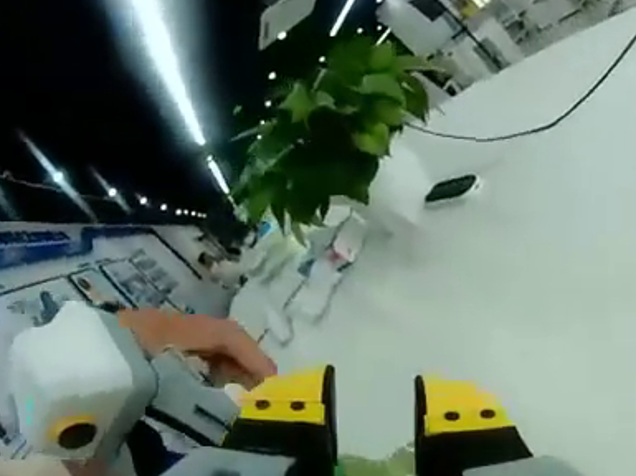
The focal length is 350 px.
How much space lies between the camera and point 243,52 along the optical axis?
3.932 m

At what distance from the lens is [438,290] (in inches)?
14.61

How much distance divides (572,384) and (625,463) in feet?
0.229

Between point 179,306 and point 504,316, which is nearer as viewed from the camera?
point 504,316

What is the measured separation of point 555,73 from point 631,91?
30.2 cm

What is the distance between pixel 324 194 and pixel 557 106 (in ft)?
1.311

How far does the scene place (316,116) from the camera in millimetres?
455

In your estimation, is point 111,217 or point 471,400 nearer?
point 471,400

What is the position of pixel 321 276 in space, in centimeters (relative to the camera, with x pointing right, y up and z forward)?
(0.5, -7.3, 66.0)

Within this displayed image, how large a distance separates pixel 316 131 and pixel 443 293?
0.274 metres

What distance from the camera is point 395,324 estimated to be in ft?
1.282

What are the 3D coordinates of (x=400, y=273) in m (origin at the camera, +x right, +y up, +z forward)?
(0.115, -0.051, 0.480)

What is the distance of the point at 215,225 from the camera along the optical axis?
592.9cm

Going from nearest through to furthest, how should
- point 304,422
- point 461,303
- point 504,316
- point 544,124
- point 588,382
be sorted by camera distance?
point 304,422
point 588,382
point 504,316
point 461,303
point 544,124

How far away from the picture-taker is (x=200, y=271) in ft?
17.631

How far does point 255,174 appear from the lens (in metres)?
0.506

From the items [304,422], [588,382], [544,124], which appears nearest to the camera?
[304,422]

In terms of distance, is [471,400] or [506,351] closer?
[471,400]

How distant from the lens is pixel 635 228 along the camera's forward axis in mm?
182

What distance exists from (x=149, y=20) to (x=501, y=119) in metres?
2.635

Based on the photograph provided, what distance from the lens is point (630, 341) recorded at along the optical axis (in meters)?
0.139

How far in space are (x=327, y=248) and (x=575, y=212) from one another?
478 millimetres

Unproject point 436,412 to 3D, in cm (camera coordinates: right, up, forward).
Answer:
(2.9, -4.7, 8.0)
